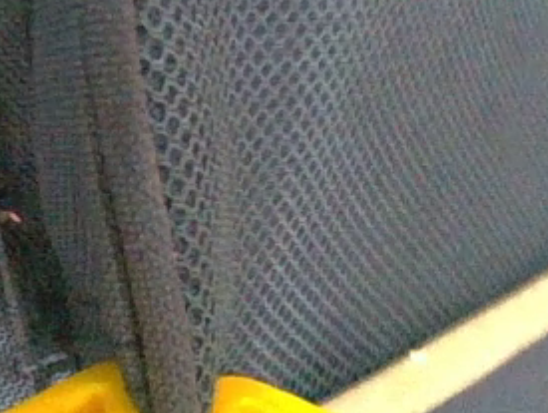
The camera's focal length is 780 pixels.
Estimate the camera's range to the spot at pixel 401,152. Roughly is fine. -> 0.12 m.
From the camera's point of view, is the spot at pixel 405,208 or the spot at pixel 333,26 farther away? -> The spot at pixel 405,208.
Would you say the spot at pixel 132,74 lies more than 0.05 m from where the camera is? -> Yes.
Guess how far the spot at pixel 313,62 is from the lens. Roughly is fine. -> 0.10 m.
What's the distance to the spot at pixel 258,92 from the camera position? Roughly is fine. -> 0.10 m.
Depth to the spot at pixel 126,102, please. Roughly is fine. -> 0.08 m.
